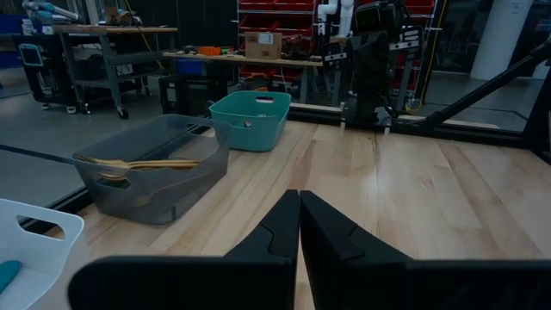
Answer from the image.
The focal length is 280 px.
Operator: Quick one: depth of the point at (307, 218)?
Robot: 0.085 meters.
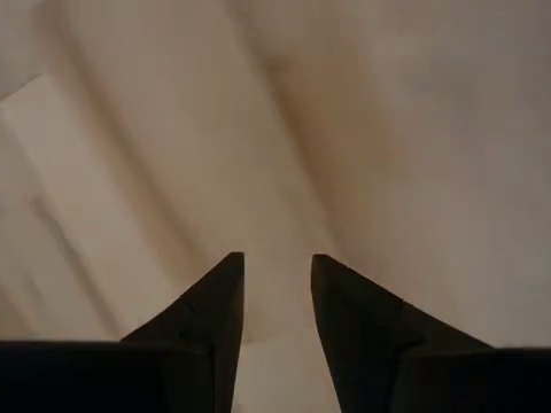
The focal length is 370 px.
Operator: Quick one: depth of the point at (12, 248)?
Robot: 0.213 meters.
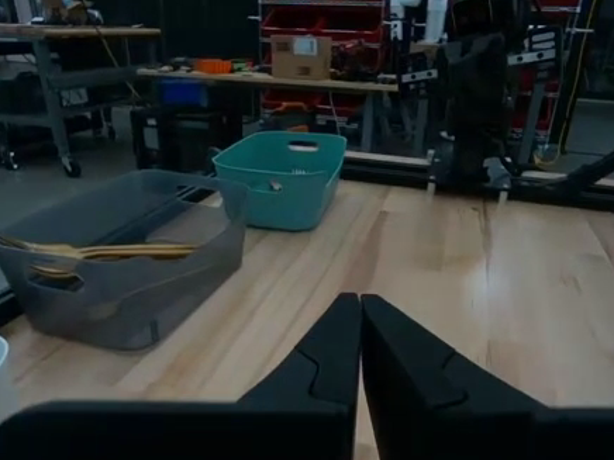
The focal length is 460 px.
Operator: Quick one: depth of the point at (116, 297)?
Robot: 0.321 meters.
